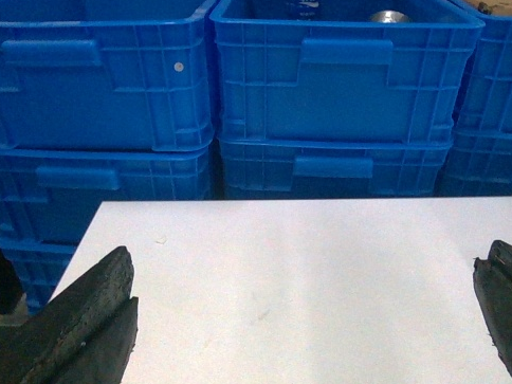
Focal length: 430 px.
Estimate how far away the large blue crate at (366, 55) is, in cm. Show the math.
Physical size ≈ 29.2 cm
Opposite edges: (220, 52), (467, 58)
Size in pixels = √((467 - 220)² + (58 - 52)²) = 247 px
Distance = focal length · physical size / size in pixels = 430 · 29.2 / 247 = 50.8 cm
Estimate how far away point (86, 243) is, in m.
0.471
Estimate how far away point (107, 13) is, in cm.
83.0
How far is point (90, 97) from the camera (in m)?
0.496
